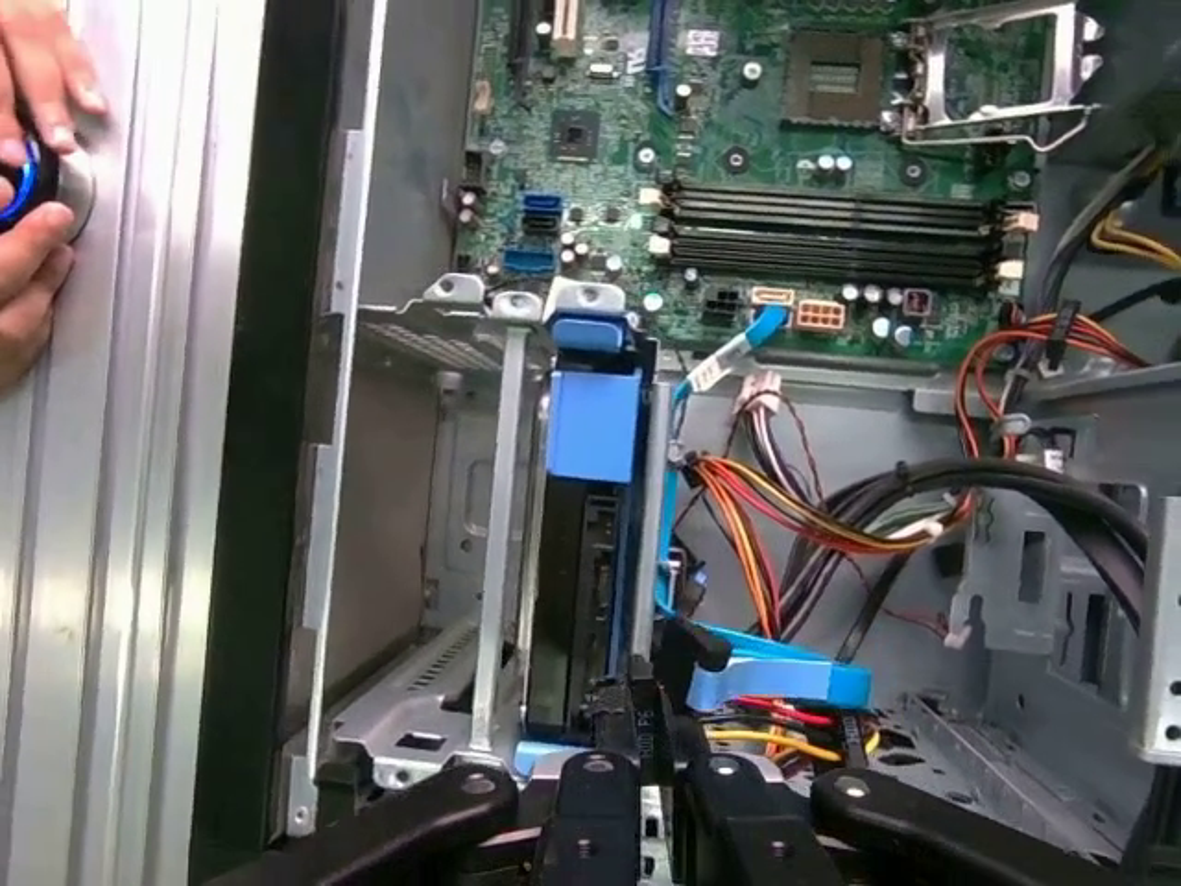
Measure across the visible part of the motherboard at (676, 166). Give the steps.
Actual size ≈ 24.2 cm
Endpoints: (465, 155), (1036, 186)
Size in pixels = sqrt((1036 - 465)^2 + (186 - 155)^2) = 572 px
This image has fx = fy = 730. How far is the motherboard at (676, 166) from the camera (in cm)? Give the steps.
Depth = focal length * actual size / size in pixels = 730 * 24.2 / 572 = 30.9 cm
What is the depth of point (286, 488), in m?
0.169
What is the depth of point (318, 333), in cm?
17.1
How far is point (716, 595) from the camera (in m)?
0.324
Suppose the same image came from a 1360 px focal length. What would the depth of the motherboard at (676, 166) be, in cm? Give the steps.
Depth = focal length * actual size / size in pixels = 1360 * 24.2 / 572 = 57.5 cm
